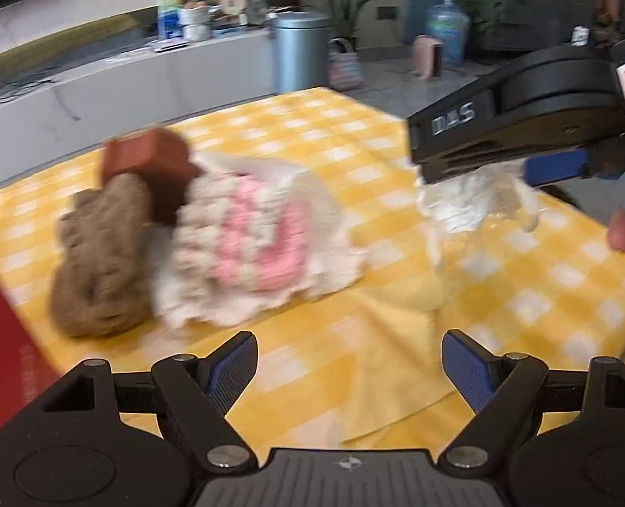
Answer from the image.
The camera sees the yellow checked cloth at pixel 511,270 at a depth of 31.6 centimeters.
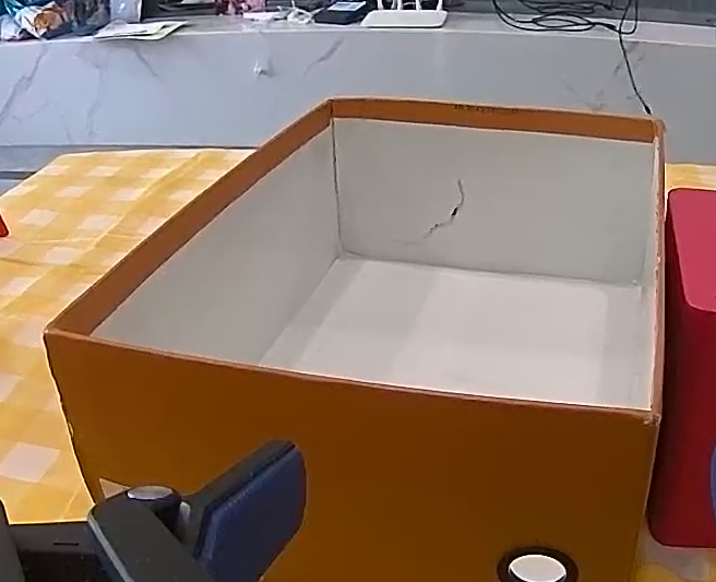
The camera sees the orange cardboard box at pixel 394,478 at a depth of 25.3 centimeters.
